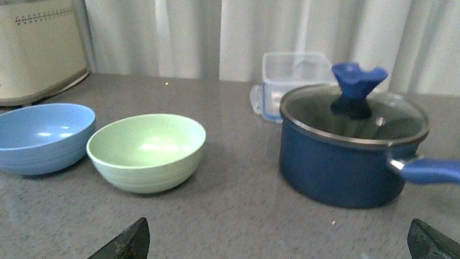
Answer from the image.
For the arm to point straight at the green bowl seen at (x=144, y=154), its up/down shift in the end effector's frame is 13.6 centimeters down.
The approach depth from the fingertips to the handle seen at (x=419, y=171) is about 16.1 centimeters.
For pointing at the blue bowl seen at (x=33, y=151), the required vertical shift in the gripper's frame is down.
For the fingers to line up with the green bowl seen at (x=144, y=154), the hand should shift 14.4 centimeters left.
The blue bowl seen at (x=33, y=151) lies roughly 34.0 centimeters from the fingertips.
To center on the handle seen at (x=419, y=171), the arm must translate right.
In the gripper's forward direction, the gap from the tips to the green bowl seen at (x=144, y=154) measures 28.4 centimeters.
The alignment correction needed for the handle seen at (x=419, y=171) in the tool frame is 14.6 centimeters right and 8.3 centimeters down.
